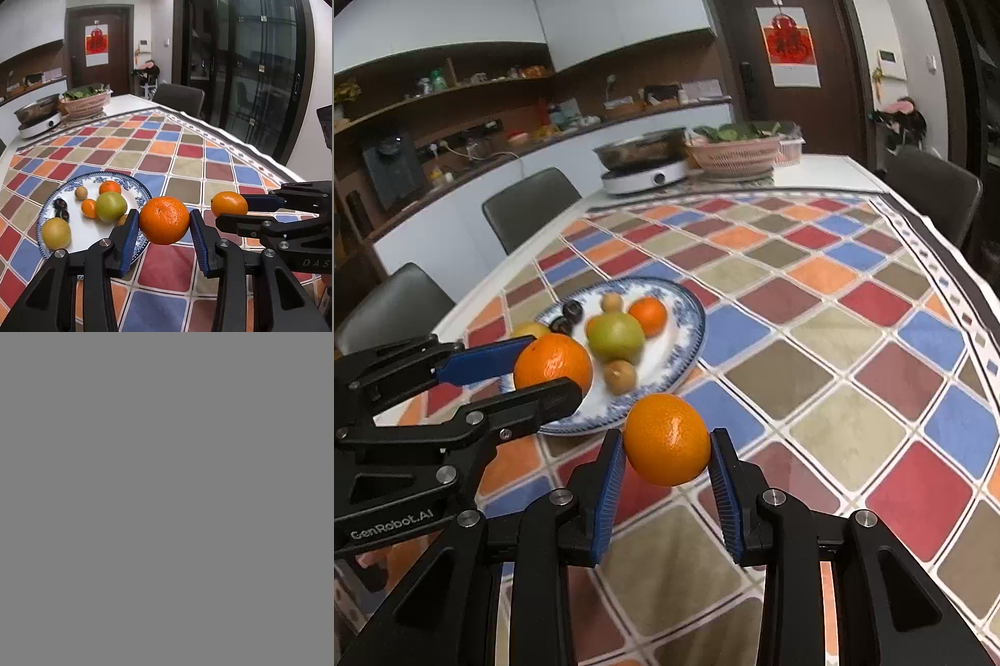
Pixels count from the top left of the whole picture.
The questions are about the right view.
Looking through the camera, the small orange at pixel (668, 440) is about 107 millimetres away.
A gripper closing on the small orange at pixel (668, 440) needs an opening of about 31 millimetres.
